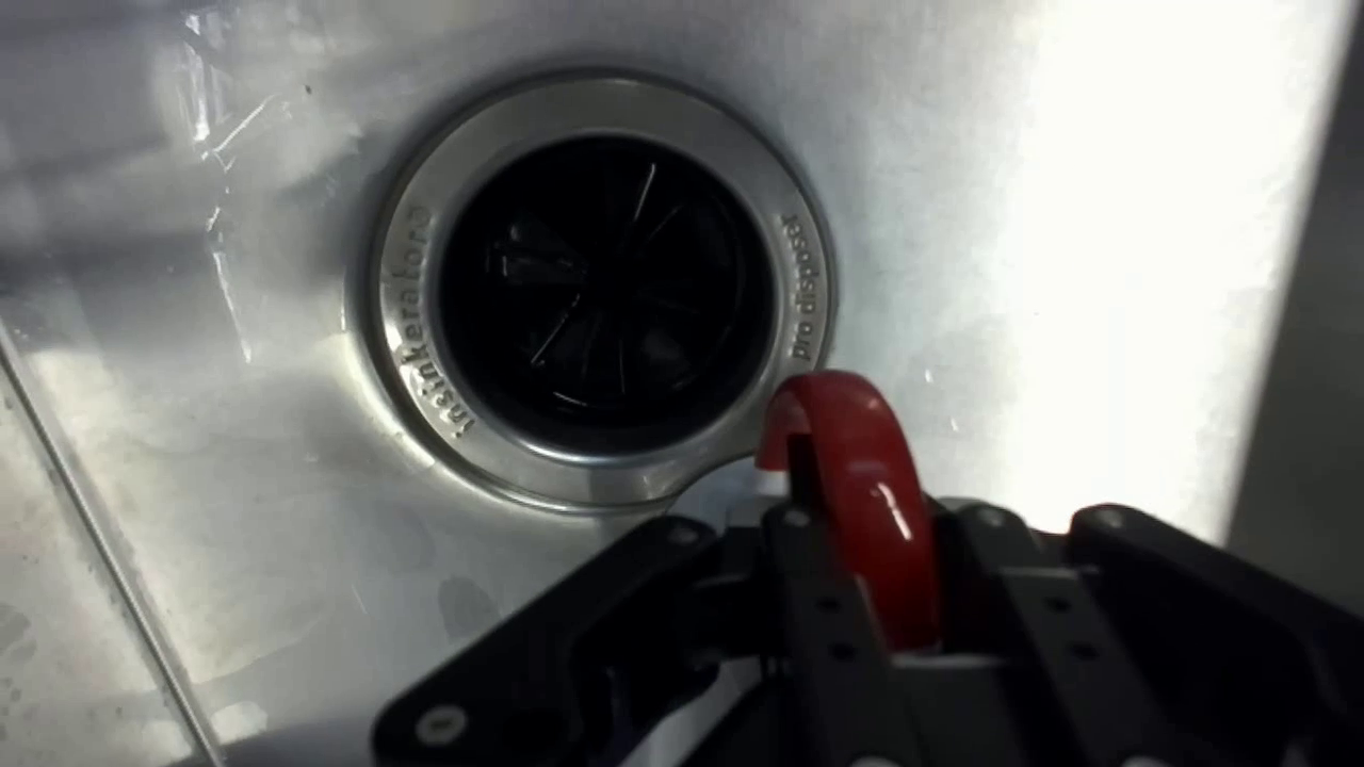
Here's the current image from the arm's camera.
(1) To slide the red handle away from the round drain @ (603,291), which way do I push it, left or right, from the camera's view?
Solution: right
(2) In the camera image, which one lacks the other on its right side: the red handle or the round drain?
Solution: the red handle
